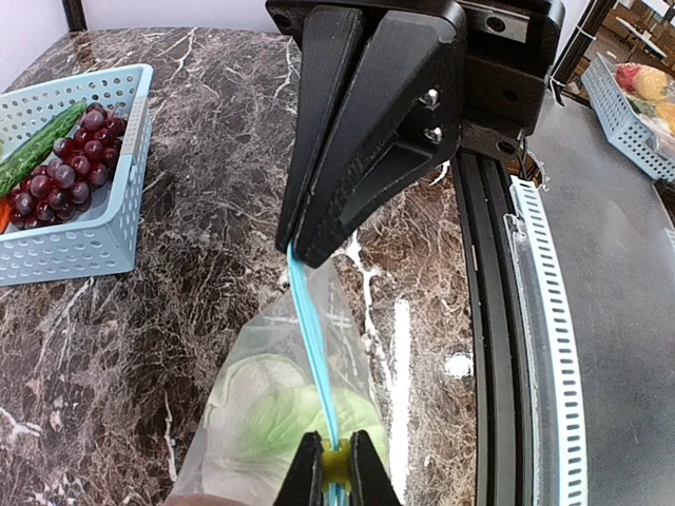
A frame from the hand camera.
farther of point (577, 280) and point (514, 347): point (577, 280)
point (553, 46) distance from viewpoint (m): 0.080
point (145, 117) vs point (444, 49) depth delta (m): 0.193
